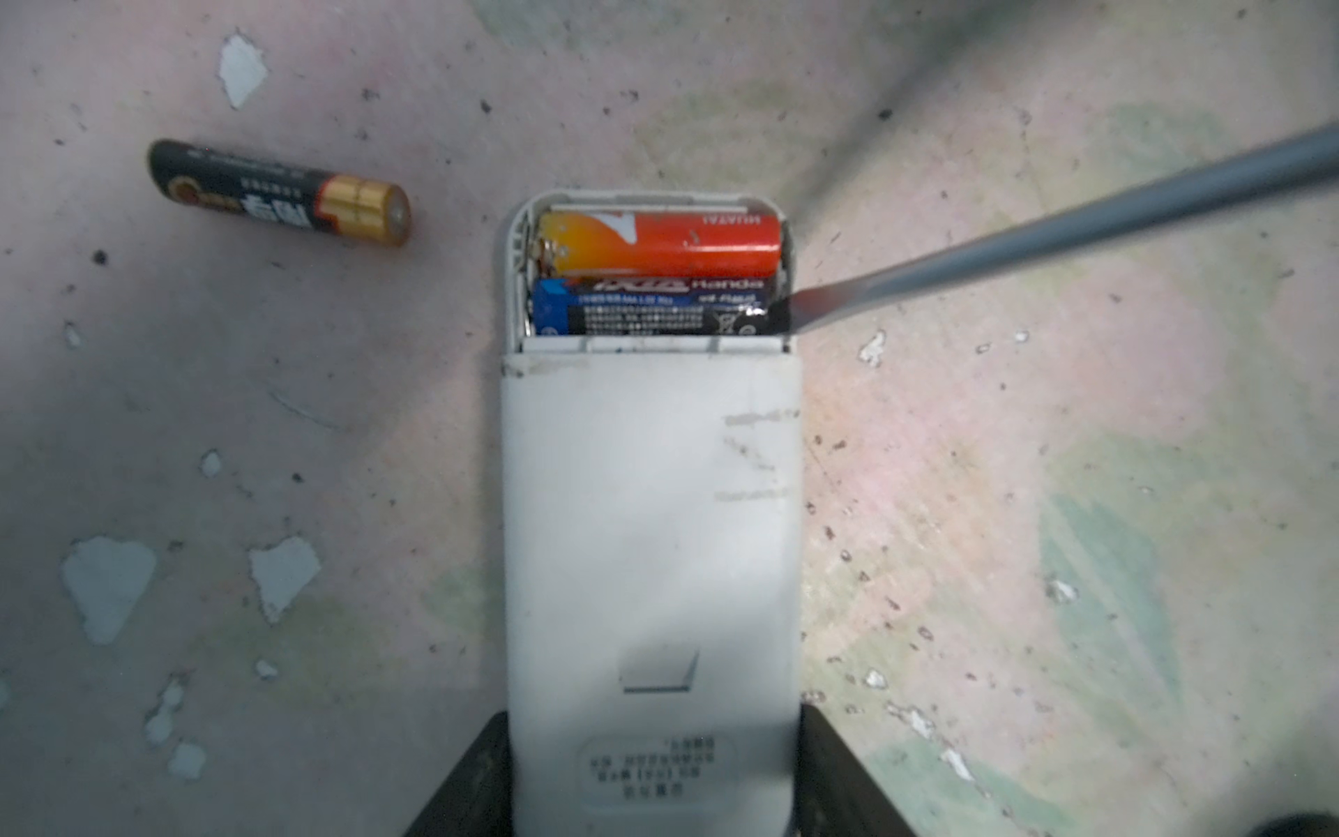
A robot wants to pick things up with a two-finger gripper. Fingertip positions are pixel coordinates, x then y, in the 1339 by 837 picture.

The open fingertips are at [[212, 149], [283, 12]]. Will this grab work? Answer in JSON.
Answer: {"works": false, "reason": "finger_hits_object"}

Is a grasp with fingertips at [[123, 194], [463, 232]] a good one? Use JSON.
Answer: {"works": true}

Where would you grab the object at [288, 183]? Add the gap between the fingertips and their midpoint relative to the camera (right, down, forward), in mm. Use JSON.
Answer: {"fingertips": [[281, 292], [308, 116]], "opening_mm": 32, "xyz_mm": [-70, -46, 92]}

